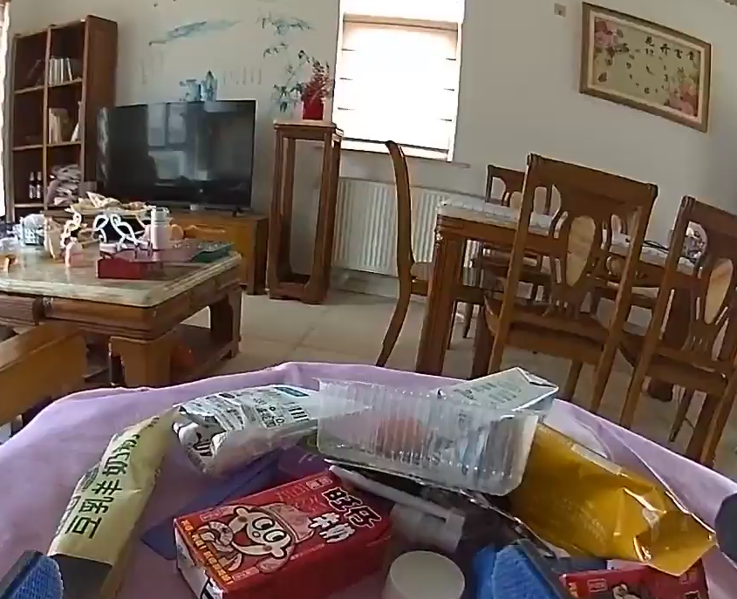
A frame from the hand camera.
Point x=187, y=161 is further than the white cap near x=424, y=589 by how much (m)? 3.21 metres.
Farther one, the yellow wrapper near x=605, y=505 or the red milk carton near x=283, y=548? The yellow wrapper.
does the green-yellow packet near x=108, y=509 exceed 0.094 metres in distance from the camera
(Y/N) Y.
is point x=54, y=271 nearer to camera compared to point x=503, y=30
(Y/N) Y.
